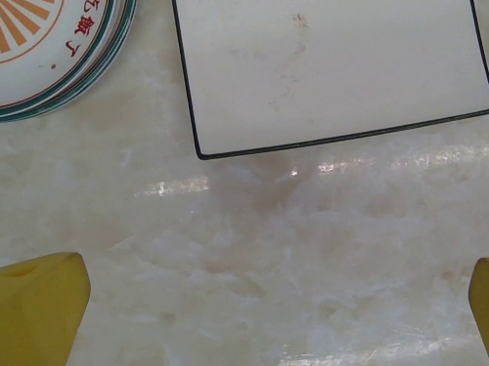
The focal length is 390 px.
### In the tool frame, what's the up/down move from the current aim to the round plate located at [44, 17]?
1.2 inches up.

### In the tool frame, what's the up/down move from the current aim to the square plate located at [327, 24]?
0.7 inches up.

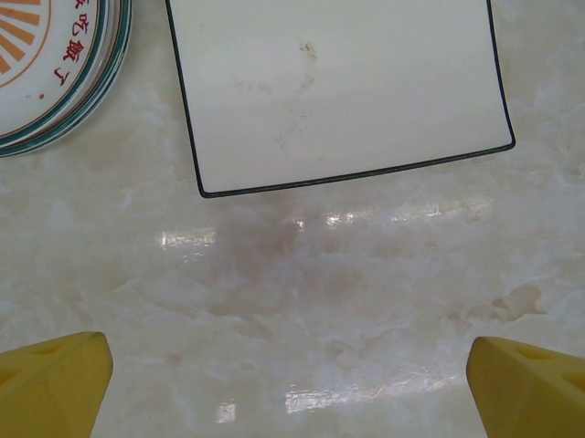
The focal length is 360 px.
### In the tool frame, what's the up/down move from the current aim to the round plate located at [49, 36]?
3.1 inches up.

